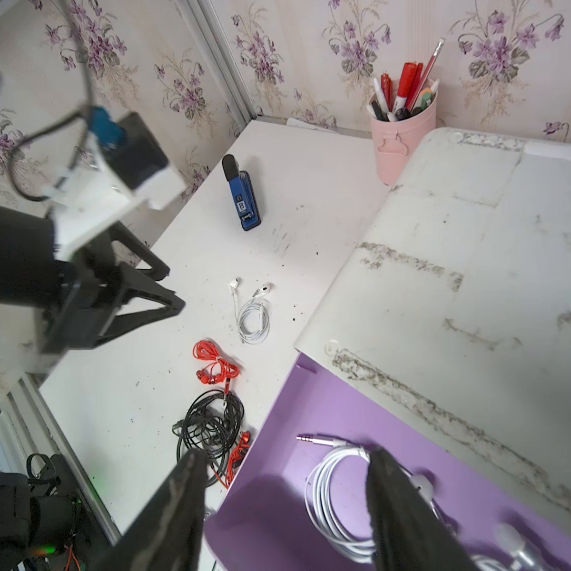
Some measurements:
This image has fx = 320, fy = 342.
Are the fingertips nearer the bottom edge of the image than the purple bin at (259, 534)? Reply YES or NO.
NO
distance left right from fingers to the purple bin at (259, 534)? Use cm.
1.6 centimeters to the left
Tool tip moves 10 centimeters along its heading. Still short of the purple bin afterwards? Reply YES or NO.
NO
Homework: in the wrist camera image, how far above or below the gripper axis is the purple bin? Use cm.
16.1 centimeters down
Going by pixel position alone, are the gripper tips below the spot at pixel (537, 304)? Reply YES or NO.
YES
